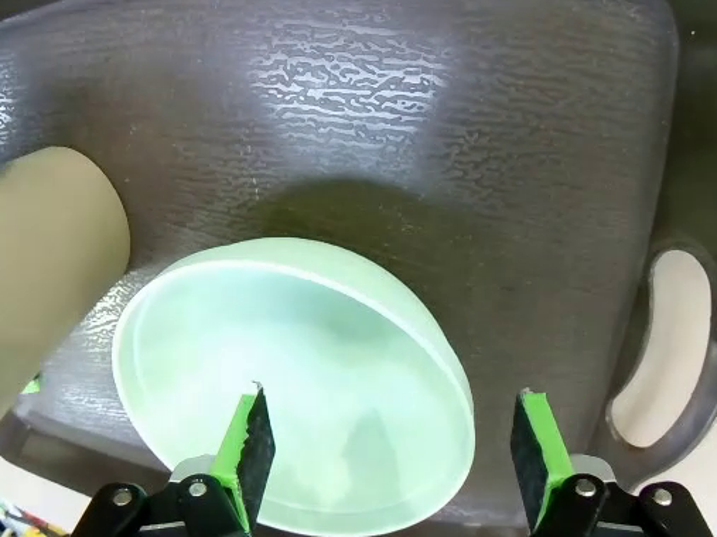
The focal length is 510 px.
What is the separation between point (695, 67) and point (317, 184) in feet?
0.407

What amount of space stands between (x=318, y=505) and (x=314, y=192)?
0.111m

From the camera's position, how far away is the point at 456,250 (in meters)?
0.167

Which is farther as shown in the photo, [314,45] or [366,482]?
[366,482]

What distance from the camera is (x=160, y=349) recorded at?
0.160m

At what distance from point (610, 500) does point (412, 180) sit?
10.8 cm

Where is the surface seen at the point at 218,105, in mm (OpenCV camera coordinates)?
(-46, -53, 158)

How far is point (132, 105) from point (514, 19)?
13.0cm

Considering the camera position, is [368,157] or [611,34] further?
[368,157]

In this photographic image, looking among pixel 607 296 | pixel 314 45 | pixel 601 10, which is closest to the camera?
pixel 601 10

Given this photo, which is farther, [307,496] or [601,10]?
[307,496]

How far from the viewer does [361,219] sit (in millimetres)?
168

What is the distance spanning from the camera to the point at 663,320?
166 mm

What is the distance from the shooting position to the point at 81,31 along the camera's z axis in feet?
0.503

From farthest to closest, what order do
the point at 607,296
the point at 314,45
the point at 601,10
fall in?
the point at 607,296, the point at 314,45, the point at 601,10

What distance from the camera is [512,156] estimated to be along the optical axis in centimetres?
14.8

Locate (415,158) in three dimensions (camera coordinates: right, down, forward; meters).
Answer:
(0.017, -0.034, 0.155)

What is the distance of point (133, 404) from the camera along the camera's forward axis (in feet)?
0.511

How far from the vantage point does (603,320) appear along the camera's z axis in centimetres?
16.8

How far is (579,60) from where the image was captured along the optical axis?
13.0cm

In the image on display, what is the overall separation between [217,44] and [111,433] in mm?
229

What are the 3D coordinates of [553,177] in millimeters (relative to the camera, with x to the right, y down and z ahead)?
(60, -28, 149)

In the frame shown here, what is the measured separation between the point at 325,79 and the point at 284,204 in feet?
0.147
